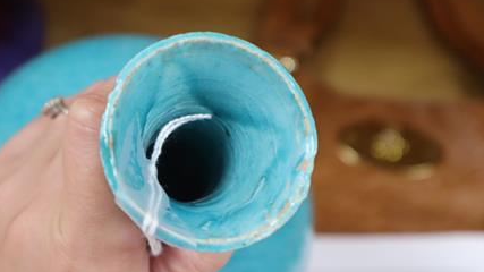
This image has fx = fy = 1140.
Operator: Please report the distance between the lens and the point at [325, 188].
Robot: 57.2 centimetres or so.
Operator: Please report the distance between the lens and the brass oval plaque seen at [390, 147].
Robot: 58.5 centimetres or so.
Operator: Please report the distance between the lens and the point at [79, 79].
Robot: 42.5 centimetres or so.
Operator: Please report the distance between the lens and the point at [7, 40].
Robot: 58.3 centimetres or so.
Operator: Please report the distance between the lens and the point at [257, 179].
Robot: 29.3 centimetres or so.
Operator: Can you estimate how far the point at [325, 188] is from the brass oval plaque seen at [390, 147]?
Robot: Approximately 4.2 centimetres.
